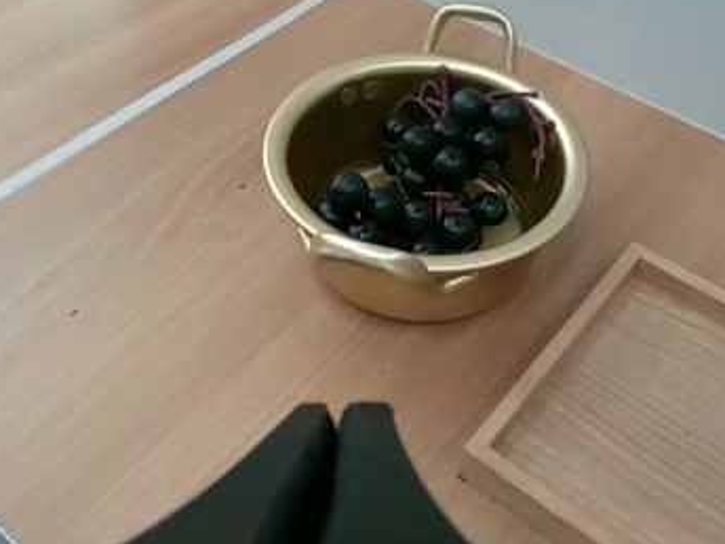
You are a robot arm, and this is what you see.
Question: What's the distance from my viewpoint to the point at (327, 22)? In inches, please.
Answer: Its depth is about 24.1 in.

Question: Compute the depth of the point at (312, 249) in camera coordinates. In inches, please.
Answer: Its depth is about 14.0 in.

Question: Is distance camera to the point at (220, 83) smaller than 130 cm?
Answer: yes

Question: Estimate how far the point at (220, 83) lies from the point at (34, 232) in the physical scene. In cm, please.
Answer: 16.4 cm or so.

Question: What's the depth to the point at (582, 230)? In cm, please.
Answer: Maybe 47.3 cm.

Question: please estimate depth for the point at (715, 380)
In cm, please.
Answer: Its depth is about 39.6 cm.

